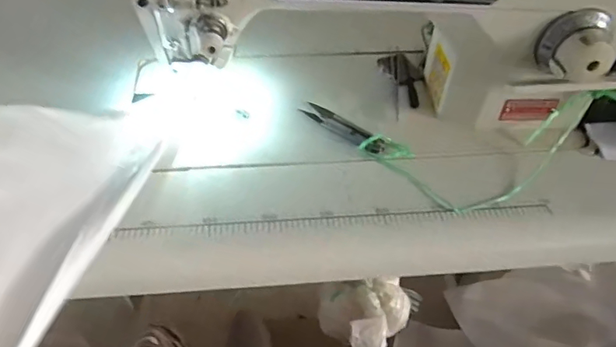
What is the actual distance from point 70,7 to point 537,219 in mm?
625

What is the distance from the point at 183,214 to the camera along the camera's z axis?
42.7 centimetres

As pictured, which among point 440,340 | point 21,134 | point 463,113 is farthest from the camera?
point 440,340

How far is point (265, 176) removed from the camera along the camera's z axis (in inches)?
17.99

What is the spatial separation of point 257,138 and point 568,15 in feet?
0.969

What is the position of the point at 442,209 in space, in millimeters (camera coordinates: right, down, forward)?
(117, 31, 438)

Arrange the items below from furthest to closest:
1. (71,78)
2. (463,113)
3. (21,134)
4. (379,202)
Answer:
(71,78) > (463,113) > (379,202) > (21,134)

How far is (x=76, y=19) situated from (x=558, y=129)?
1.982 ft

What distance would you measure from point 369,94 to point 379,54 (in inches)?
2.96

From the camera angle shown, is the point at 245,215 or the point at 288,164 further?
the point at 288,164

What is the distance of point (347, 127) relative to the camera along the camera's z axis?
1.651ft

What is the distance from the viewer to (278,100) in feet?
1.740

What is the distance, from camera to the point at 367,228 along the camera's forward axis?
0.428 m

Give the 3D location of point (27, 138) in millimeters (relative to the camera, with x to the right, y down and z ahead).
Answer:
(-188, -24, 338)

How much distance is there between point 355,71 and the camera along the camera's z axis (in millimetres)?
564

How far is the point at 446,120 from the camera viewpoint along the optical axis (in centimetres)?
51.7

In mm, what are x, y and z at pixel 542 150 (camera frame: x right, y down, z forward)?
(220, -22, 475)

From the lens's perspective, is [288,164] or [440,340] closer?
[288,164]

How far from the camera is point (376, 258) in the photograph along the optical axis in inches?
16.67

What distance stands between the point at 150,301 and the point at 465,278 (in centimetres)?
64.5

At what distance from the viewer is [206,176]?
457 mm

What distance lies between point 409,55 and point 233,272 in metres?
0.329

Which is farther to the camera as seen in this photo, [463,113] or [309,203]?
[463,113]
